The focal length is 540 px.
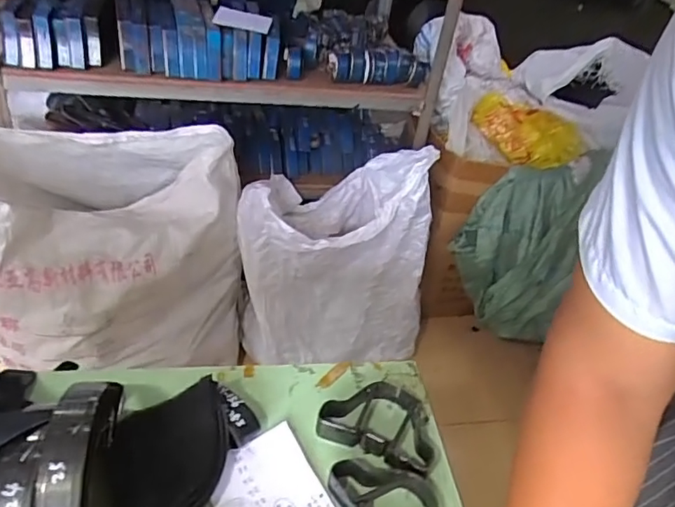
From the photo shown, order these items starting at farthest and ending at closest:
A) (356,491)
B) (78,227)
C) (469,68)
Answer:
(469,68), (78,227), (356,491)

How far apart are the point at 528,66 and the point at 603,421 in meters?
1.407

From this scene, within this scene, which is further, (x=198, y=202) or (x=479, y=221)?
(x=479, y=221)

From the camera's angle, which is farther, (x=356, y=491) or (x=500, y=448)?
(x=500, y=448)

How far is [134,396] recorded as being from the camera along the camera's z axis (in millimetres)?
602

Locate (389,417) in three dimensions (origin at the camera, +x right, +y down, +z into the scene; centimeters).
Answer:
(6.0, 18.9, 63.0)

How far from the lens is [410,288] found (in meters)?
1.494

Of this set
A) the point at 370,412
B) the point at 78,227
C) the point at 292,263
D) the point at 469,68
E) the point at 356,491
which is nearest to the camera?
the point at 356,491

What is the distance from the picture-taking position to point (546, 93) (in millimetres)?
1470

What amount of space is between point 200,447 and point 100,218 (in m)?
0.782

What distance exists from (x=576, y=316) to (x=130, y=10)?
1081 mm

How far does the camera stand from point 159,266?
1183 mm

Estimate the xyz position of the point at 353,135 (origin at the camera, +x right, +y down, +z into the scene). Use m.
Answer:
(0.047, -0.354, 1.634)

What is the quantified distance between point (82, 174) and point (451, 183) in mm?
930

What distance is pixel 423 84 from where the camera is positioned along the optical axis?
58.29 inches

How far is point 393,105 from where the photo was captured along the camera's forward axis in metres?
1.423

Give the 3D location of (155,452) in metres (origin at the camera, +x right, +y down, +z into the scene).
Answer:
(-0.179, 0.195, 0.535)

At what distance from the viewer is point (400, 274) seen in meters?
1.468

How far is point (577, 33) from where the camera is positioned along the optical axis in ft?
5.642

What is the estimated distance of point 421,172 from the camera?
1292 mm

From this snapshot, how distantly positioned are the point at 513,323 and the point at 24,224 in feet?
3.986

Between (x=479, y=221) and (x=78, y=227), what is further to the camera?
(x=479, y=221)

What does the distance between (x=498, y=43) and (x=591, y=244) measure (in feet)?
4.845
